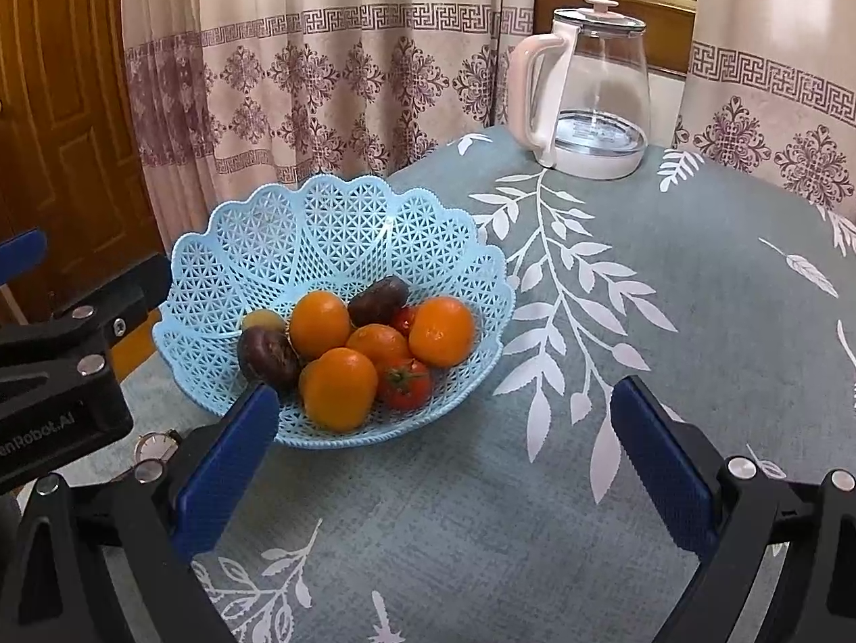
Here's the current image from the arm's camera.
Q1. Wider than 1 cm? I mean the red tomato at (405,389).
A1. Yep

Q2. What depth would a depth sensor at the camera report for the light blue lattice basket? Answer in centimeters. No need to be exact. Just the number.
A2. 30

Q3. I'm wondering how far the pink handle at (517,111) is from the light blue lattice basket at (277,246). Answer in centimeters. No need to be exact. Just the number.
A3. 28

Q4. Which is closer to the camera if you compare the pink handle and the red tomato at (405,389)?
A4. red tomato

